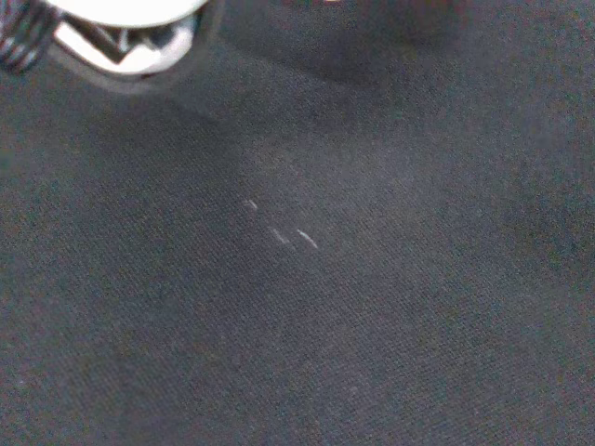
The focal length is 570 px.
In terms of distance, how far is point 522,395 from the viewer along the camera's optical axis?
127 millimetres

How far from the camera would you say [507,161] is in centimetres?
14.8

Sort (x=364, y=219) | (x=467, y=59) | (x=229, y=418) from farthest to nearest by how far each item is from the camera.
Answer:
(x=467, y=59) → (x=364, y=219) → (x=229, y=418)

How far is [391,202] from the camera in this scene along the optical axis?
138 mm

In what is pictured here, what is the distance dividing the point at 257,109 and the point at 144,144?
0.094 ft

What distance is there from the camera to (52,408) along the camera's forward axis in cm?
11.0

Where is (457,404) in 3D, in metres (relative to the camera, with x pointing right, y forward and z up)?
(0.034, 0.123, -0.039)

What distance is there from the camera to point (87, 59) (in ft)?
0.44

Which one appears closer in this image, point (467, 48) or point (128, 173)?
point (128, 173)

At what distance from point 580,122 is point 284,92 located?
8.2 cm

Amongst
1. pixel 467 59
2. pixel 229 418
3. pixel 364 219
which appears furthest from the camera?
pixel 467 59

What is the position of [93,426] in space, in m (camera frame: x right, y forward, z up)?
(-0.039, 0.110, -0.039)

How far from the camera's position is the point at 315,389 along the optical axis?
0.12m

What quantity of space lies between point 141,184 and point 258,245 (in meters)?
0.03

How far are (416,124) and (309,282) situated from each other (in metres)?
0.05

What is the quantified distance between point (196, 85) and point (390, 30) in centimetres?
5.6

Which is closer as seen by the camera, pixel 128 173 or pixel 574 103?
pixel 128 173

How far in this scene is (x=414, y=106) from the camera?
149 millimetres

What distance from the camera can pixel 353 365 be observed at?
0.12m

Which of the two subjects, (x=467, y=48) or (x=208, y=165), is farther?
(x=467, y=48)

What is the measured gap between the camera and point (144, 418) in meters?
0.11

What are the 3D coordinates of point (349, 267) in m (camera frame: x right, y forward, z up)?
(0.011, 0.130, -0.010)

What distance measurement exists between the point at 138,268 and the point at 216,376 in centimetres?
2.8
